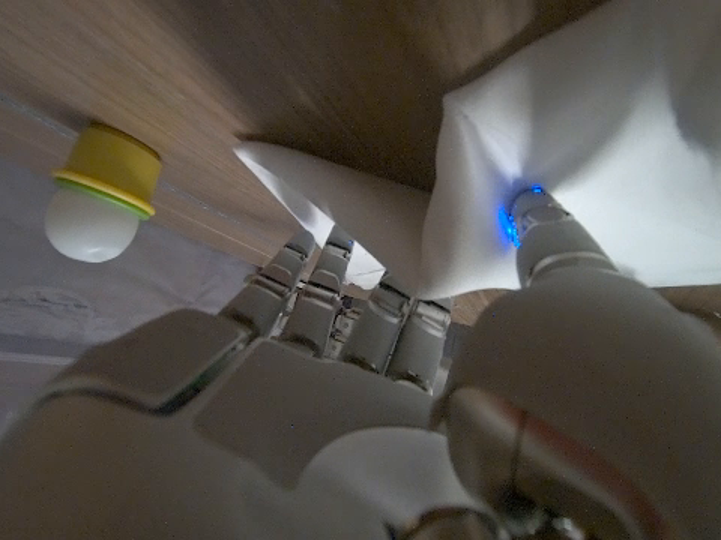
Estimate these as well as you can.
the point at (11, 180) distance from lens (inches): 16.0
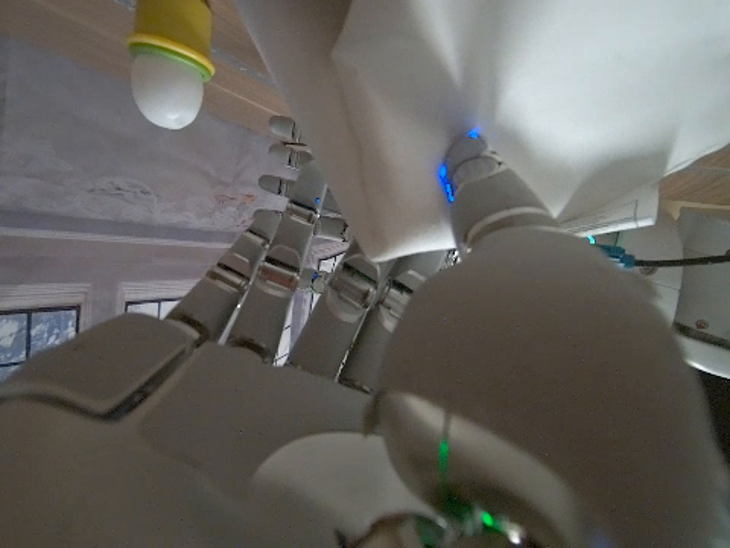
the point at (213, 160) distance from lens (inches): 23.3
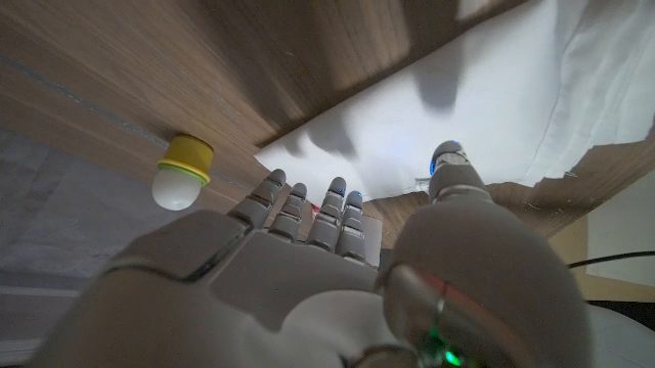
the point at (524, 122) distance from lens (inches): 5.7
